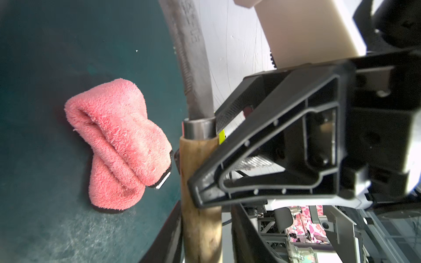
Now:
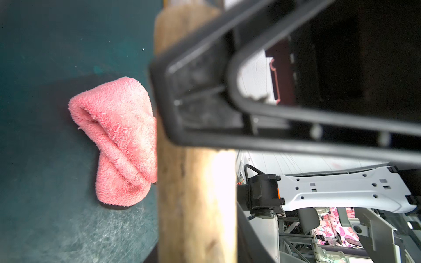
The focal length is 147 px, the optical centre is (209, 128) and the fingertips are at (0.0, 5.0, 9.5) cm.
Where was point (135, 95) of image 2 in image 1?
[132, 98]
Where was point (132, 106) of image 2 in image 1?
[130, 109]
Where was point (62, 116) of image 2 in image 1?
[56, 117]
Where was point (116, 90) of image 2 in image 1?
[114, 92]
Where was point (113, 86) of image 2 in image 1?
[111, 88]
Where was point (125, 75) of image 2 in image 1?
[120, 76]
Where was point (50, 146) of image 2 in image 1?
[42, 148]
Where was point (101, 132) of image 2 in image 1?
[99, 135]
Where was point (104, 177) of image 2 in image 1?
[99, 180]
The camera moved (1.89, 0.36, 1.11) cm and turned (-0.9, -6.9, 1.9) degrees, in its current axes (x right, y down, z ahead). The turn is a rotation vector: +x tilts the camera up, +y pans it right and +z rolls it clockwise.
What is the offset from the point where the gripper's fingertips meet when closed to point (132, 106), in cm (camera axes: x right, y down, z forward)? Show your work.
Match in image 1: (130, 109)
Lens distortion: small
With the camera's turn undone = (130, 109) rotated by (0.9, 6.9, -1.9) degrees = (151, 110)
Parallax in x = 151 - 132 = 19 px
Pixels from centre = 151 - 209 = -58 px
Depth = (focal length * move right - pixels from centre * move ahead) / parallax = (147 * 1.89 - (-58) * 1.11) / 19 = (277.83 - (-64.38)) / 19 = 342.21 / 19 = 18.0 cm
Right of the camera ~ -9.3 cm
Down from the camera ~ -2.5 cm
From the fingertips = (right, down, depth) - fingertips = (-9.3, -2.5, 18.0) - (0.0, 5.0, 9.5) = (-9.3, -7.5, 8.5) cm
Between the fingers? no
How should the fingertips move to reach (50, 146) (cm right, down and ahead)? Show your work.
Match in image 1: (42, 148)
Lens distortion: small
With the camera's turn undone = (42, 148) rotated by (0.9, 6.9, -1.9) degrees = (79, 148)
Parallax in x = 79 - 50 = 29 px
Pixels from centre = 79 - 209 = -130 px
Depth = (focal length * move right - pixels from centre * move ahead) / parallax = (147 * 1.89 - (-130) * 1.11) / 29 = (277.83 - (-144.3)) / 29 = 422.13 / 29 = 14.6 cm
Right of the camera = (x - centre x) * depth / focal length = (50 - 209) * 14.6 / 147 = -15.8 cm
Down from the camera = (y - centre y) * depth / focal length = (146 - 128) * 14.6 / 147 = 1.8 cm
From the fingertips = (right, down, depth) - fingertips = (-15.8, 1.8, 14.6) - (0.0, 5.0, 9.5) = (-15.8, -3.2, 5.1) cm
Between the fingers? no
